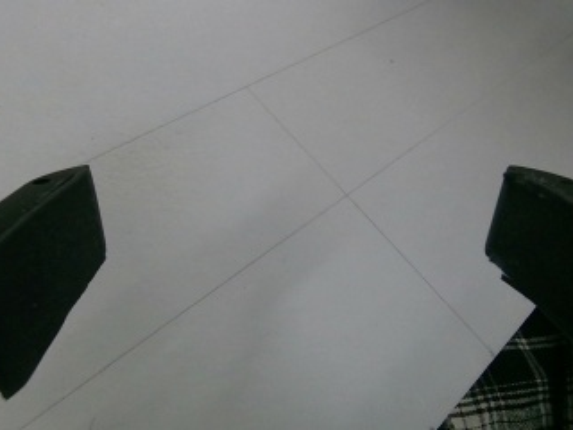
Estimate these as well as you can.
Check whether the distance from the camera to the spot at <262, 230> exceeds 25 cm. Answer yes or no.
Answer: no
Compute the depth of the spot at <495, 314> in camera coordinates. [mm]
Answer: 204 mm
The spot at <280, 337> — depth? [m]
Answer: 0.176 m
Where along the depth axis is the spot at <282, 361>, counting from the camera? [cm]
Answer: 17.1 cm
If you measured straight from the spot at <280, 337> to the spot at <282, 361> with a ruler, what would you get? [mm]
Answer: 10 mm
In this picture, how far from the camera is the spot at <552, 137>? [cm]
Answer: 27.4 cm
